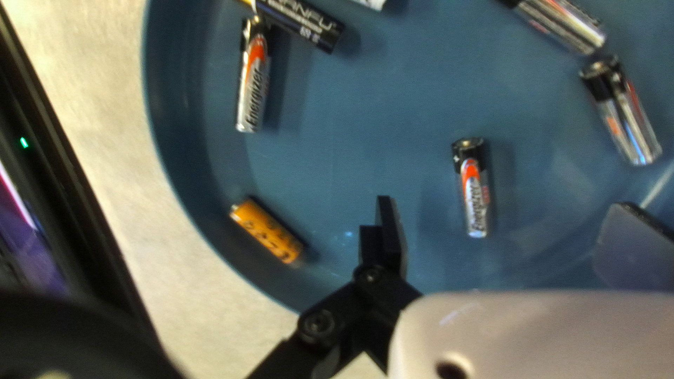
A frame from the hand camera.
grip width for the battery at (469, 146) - 0.013 metres
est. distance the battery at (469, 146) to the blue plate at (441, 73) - 0.036 metres
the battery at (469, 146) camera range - 0.170 metres
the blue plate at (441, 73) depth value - 0.166 metres
